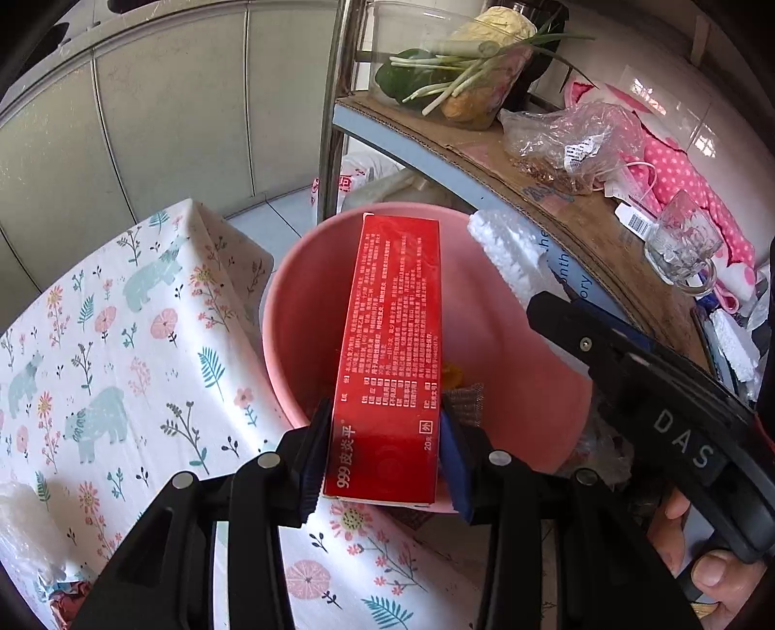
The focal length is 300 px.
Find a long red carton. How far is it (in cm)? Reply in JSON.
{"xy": [395, 339], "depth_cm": 11.9}
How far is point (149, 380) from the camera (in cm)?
13.4
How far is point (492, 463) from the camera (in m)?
0.075
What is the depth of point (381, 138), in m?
0.326
